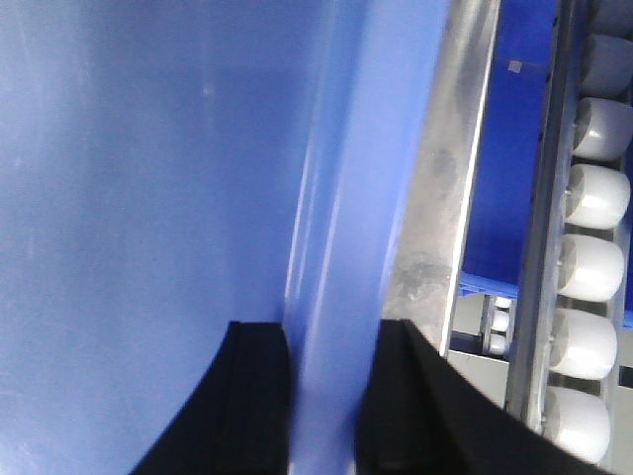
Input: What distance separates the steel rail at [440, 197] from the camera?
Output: approximately 20.8 cm
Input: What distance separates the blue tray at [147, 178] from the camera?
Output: approximately 17.2 cm
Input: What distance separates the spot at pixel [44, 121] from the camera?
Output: approximately 17.2 cm
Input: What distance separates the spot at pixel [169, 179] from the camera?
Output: approximately 17.3 cm
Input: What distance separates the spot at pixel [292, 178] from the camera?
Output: approximately 17.7 cm
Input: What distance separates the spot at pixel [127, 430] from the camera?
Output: approximately 17.1 cm
